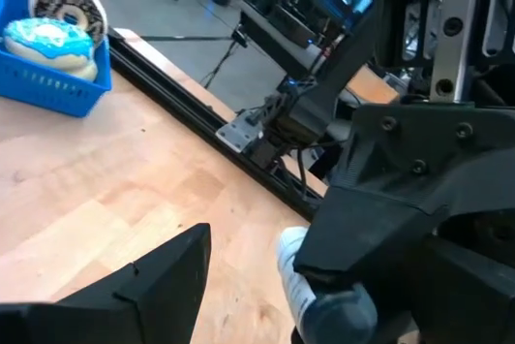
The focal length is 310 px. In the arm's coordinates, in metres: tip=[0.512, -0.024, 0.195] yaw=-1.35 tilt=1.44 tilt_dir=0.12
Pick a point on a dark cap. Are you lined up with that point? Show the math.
Dark cap: pixel (339, 321)
Going straight down, the gripper lands at: (295, 232)
Offset right in the picture ≈ 0.005 m
Offset up in the picture ≈ -0.037 m
Picture right, in the arm's axes = (cos(yaw), sin(yaw)) = (cos(-1.35), sin(-1.35)) = (0.219, -0.976)
Picture up, in the arm's axes = (-sin(yaw), cos(yaw)) = (0.976, 0.219)
Move = offset right × picture right + offset up × picture up = 0.005 × (0.219, -0.976) + (-0.037) × (0.976, 0.219) = (-0.035, -0.013) m
Goal = tip + move = (0.512, -0.024) + (-0.035, -0.013) = (0.477, -0.037) m
Length of the move = √((-0.035)² + (-0.013)²) = 0.037 m
Lined up (within 0.02 m)? 0.037 ≥ 0.02, so no
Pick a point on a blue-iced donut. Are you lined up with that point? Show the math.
Blue-iced donut: pixel (46, 44)
Going straight down, the gripper lands at: (295, 232)
Offset right in the picture ≈ -0.211 m
Offset up in the picture ≈ 0.259 m
Picture right, in the arm's axes = (cos(yaw), sin(yaw)) = (cos(-1.35), sin(-1.35)) = (0.219, -0.976)
Picture up, in the arm's axes = (-sin(yaw), cos(yaw)) = (0.976, 0.219)
Move = offset right × picture right + offset up × picture up = -0.211 × (0.219, -0.976) + 0.259 × (0.976, 0.219) = (0.207, 0.263) m
Goal = tip + move = (0.512, -0.024) + (0.207, 0.263) = (0.719, 0.239) m
Length of the move = √(0.207² + 0.263²) = 0.335 m
Lined up (within 0.02 m)? 0.335 ≥ 0.02, so no
